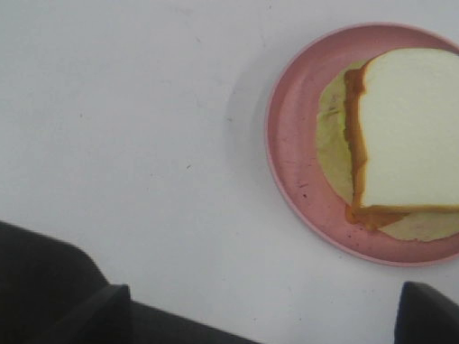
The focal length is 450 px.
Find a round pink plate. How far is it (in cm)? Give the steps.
Pixel: (304, 187)
Edge pixels: (342, 248), (446, 40)
Size in the image = √((446 - 342)² + (248 - 40)²) = 233 px
Physical size ≈ 19.7 cm
Distance = focal length · physical size / size in the image = 450 · 19.7 / 233 = 38.0 cm
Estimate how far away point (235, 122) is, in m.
0.386
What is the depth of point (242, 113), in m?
0.388
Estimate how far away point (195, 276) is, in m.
0.346
